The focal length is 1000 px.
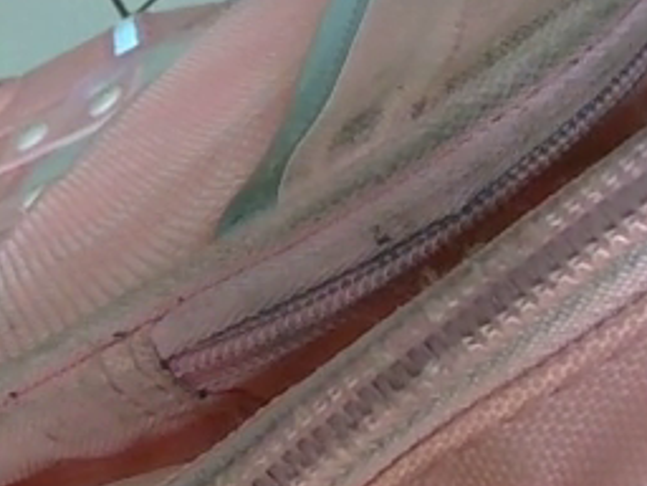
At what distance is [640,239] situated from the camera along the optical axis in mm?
81

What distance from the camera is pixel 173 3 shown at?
1.551 ft

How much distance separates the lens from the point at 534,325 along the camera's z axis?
0.269 ft

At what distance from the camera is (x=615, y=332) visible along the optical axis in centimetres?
8.3

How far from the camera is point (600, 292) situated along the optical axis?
0.082 meters

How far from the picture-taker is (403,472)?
0.283ft

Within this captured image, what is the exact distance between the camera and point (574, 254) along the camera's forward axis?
3.21 inches

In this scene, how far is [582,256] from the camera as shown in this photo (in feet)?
0.267

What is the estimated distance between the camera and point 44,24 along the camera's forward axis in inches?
20.22
